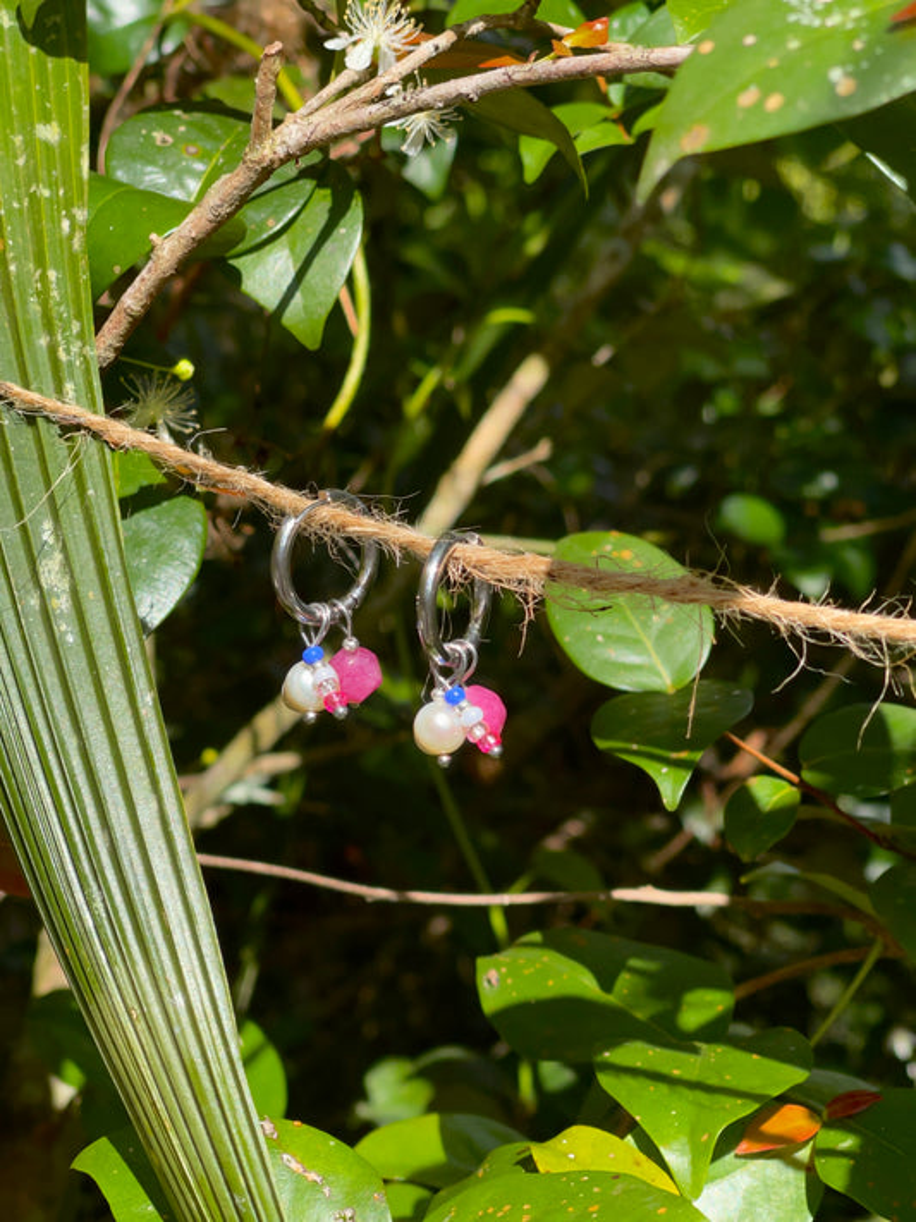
> whether the thin twig at [528, 894] is farther from the viewer than the silver hoop earring at [454, 667]
yes
> Estimate depth: the tree branch at [354, 122]. A rough figure will do.
7 inches
> Quick one: the leaf stem at [358, 344] or the green leaf at [598, 994], which is farther out from the camera?
the leaf stem
> How far is the spot at [746, 827] from where the picture was taken? A rough figure will do.
8 inches
> Can you tell me whether the spot at [272, 238] or the spot at [332, 523] is closer to the camera?
the spot at [332, 523]
> In the actual world, the leaf stem at [358, 344] is how far from the silver hoop earring at [454, 667]? A rough figure will do.
3 inches
